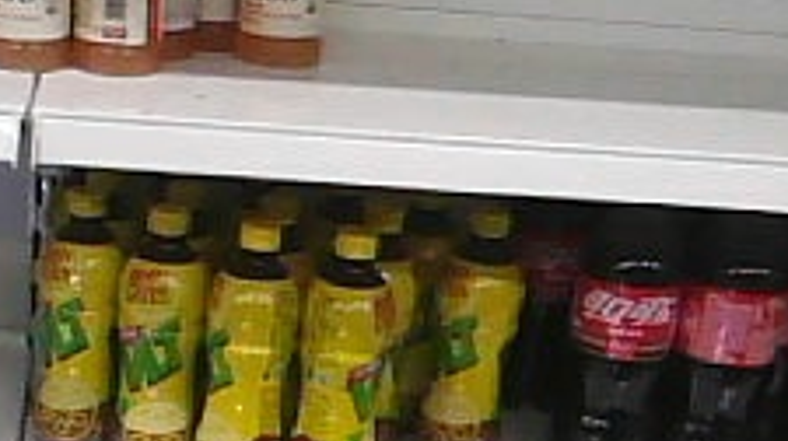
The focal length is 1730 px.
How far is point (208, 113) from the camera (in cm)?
114.1
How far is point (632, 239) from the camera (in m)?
1.311
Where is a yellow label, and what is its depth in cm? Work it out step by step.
Position in the image: (481, 302)
Endpoints: (451, 426), (486, 269)
Span in the image = √((486 - 451)² + (426 - 269)²) = 161 px
Physical span ≈ 12.9 cm
Distance = focal length × physical span / span in the image = 1730 × 12.9 / 161 = 138.6 cm
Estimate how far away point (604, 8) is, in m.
1.418
